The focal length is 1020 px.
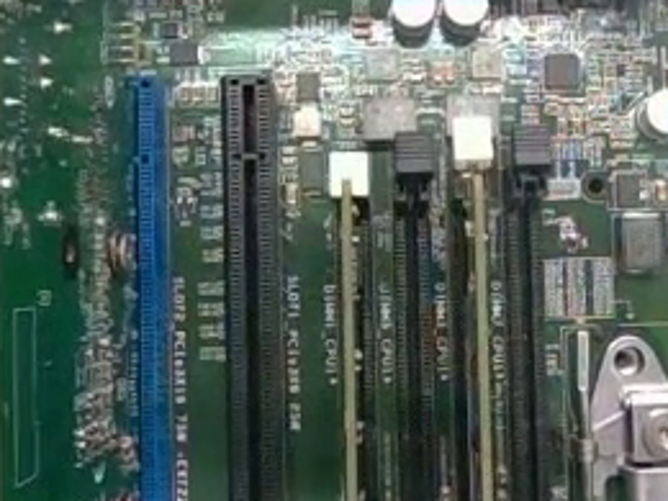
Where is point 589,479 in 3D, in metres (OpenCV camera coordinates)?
(0.046, 0.041, 0.180)

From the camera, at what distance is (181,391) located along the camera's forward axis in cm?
18.8

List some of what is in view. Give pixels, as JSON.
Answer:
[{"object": "thin green circuit-board stick", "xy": [489, 414]}]

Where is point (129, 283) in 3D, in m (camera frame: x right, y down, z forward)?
(-0.034, 0.005, 0.173)

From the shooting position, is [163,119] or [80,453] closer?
[80,453]

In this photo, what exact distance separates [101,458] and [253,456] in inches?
1.38

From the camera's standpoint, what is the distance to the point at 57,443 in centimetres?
13.8

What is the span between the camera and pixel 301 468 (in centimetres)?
18.6

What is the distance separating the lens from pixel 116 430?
0.165 meters

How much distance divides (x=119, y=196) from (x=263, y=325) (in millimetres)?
36

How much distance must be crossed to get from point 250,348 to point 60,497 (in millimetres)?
54

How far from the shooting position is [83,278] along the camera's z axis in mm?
149

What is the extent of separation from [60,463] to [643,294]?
10.5 cm

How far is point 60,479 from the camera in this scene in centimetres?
13.9

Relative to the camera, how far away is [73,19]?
0.475 ft

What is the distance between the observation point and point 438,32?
0.613ft
